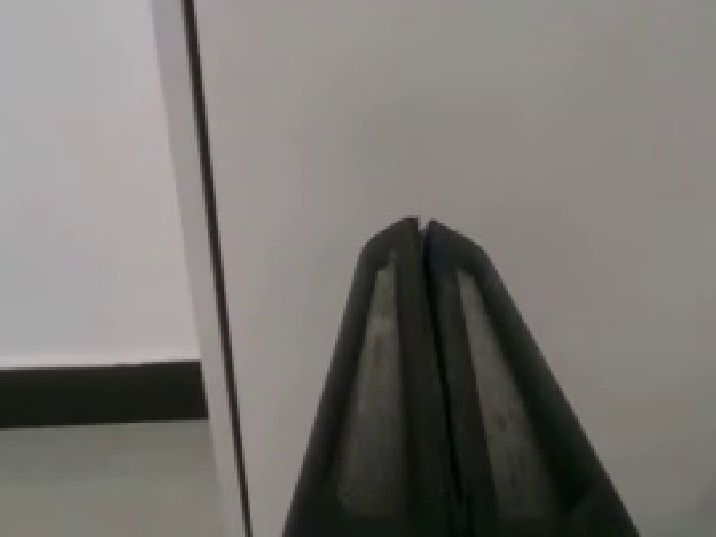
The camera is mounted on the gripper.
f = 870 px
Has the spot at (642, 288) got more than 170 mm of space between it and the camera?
yes

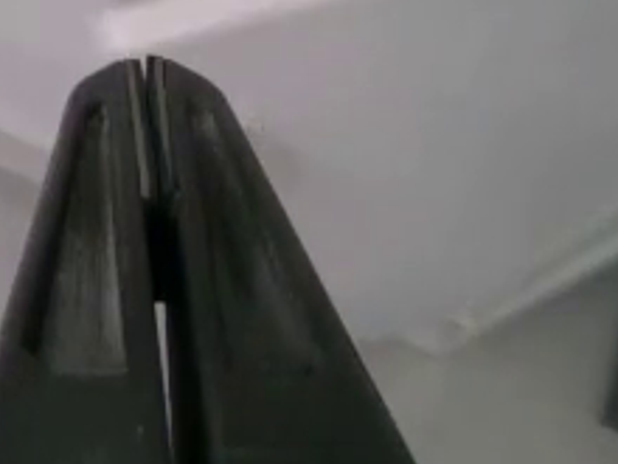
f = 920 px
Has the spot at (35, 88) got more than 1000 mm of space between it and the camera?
no

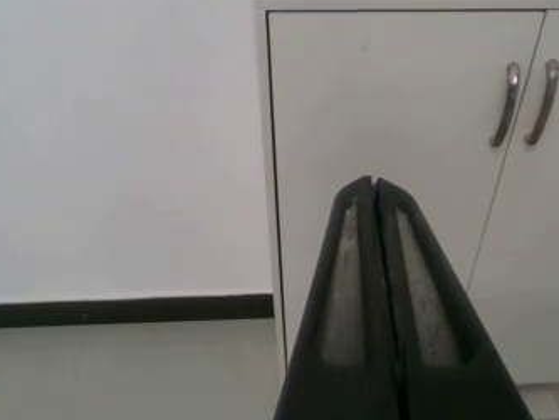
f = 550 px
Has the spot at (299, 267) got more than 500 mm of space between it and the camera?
yes

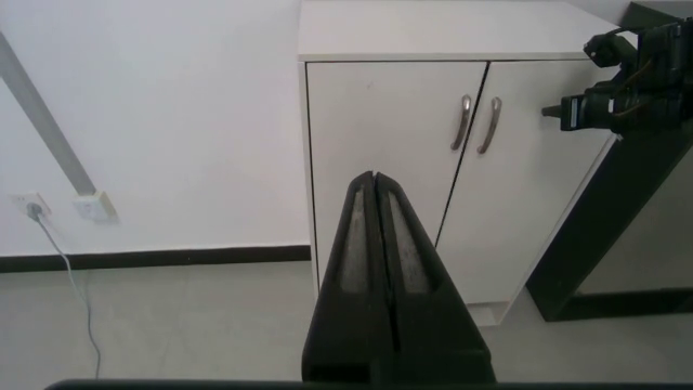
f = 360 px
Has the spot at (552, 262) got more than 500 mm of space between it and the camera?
yes

